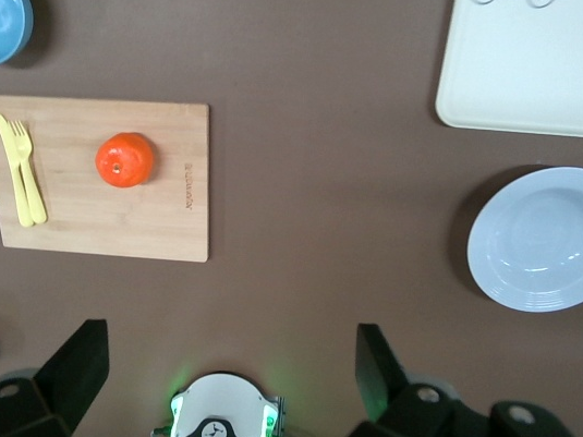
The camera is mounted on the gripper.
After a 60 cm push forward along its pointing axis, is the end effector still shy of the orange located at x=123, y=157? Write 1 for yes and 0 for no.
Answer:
0
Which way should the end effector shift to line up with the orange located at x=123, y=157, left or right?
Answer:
From what I can see, left.
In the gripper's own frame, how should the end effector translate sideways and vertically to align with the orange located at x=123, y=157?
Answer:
Shift 16.7 cm to the left and 6.6 cm up.
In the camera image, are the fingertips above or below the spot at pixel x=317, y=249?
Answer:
In the camera image, the fingertips are below the spot at pixel x=317, y=249.
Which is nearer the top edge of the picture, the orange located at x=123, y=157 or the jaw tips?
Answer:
The orange located at x=123, y=157 is closer to the top edge than the jaw tips.
